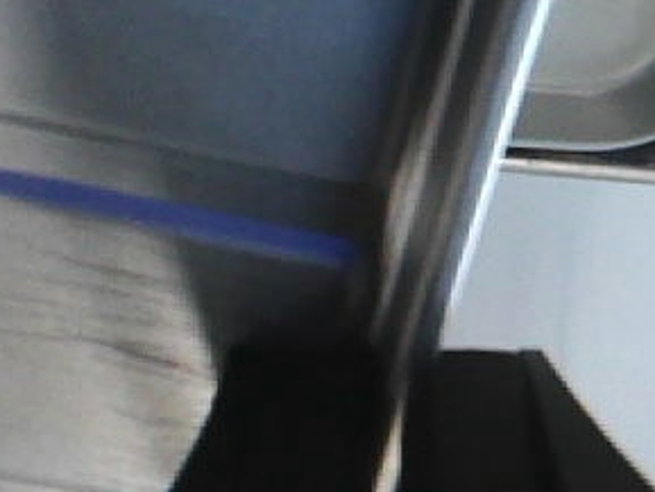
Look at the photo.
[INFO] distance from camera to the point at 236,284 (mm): 124
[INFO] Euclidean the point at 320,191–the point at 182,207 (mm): 15
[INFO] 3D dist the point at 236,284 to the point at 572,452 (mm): 46
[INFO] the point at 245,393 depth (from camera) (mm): 105
